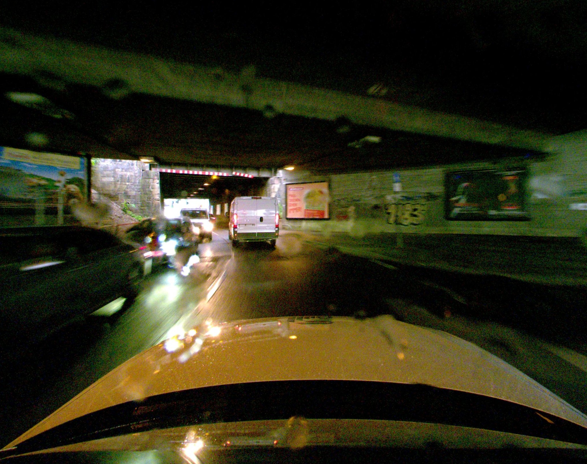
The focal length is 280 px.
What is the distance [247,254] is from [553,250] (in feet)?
33.9

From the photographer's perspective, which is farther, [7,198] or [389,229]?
[389,229]

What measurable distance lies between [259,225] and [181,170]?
524 inches

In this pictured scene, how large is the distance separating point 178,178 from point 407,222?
62.8ft

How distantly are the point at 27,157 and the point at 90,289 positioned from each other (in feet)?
40.3

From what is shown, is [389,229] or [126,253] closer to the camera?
[126,253]

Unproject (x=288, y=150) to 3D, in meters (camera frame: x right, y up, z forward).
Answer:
(-0.19, 3.84, 12.99)

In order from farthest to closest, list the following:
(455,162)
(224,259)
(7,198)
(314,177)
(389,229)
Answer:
(314,177) > (389,229) > (455,162) > (7,198) > (224,259)

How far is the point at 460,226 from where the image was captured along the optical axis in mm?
15361

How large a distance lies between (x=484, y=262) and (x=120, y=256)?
8.62m

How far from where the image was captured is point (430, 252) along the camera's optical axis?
358 inches

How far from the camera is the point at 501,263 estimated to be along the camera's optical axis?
7260 mm

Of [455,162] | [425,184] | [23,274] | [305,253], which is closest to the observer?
[23,274]

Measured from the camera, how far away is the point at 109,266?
4.44m

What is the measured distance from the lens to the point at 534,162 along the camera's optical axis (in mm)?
13290

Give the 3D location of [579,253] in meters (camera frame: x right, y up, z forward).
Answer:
(8.48, -0.63, 7.89)

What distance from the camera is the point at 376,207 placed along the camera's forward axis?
17881mm

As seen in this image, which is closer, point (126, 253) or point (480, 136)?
point (126, 253)

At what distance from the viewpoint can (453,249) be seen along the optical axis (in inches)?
374

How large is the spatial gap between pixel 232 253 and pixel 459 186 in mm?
12911

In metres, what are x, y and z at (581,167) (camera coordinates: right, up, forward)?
(13.73, 3.01, 12.36)

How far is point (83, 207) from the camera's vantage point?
45.2 feet

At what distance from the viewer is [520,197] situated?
539 inches
